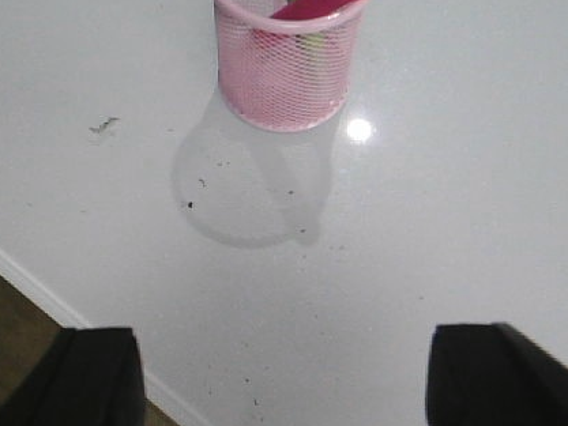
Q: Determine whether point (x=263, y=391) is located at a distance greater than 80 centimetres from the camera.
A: no
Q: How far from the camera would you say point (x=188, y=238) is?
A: 36.8 centimetres
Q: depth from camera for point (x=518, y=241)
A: 37.4 centimetres
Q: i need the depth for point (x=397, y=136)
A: 40.0 centimetres
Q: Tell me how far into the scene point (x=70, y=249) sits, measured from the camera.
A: 36.3 centimetres
